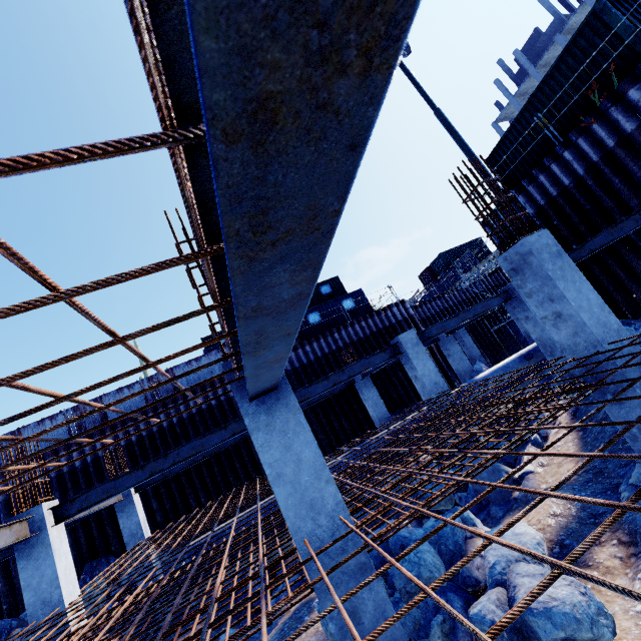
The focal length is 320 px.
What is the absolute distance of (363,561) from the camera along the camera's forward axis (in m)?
3.17

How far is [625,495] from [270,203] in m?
7.76

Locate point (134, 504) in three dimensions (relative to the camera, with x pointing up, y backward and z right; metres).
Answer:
(-6.39, -11.15, -6.46)

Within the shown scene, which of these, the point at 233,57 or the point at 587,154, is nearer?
the point at 233,57

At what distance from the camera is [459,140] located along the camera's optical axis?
48.0ft

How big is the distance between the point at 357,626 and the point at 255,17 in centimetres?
414

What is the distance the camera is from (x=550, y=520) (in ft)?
20.2

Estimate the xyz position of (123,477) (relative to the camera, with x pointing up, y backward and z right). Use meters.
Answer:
(-3.64, -7.44, -4.57)

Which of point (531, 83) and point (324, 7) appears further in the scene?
point (531, 83)

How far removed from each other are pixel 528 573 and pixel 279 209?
6.05 metres

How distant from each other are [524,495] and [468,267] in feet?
87.1

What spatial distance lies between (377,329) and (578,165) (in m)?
12.6

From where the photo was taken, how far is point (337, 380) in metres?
9.20

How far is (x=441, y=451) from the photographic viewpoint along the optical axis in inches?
146

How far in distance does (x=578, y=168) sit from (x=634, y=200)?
6.25 ft

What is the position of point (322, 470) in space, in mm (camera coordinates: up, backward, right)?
(-1588, -3398, 16)

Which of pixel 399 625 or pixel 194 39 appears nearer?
pixel 194 39

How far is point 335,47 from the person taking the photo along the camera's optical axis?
0.46 meters

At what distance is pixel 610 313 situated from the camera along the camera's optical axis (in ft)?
16.3

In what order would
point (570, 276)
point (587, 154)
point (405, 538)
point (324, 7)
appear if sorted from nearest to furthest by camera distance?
point (324, 7) < point (570, 276) < point (405, 538) < point (587, 154)

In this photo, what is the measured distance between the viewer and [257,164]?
0.59 meters

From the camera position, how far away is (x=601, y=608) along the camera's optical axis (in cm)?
388

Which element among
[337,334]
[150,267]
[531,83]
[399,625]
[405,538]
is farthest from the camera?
[531,83]
